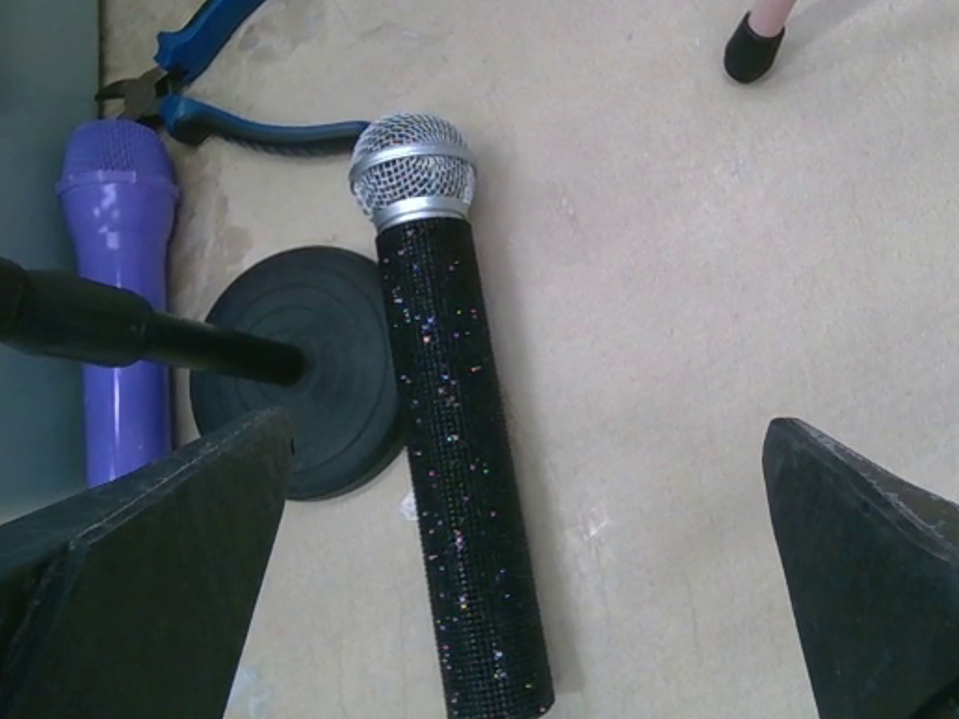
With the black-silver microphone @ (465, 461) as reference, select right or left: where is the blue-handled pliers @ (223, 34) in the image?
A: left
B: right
A
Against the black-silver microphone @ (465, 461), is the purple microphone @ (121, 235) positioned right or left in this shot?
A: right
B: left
B
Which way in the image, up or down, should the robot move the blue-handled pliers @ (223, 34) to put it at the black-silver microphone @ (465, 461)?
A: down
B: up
A
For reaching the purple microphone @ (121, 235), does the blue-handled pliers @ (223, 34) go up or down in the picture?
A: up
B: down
B
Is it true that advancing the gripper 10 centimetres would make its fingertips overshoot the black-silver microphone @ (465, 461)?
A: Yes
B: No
A
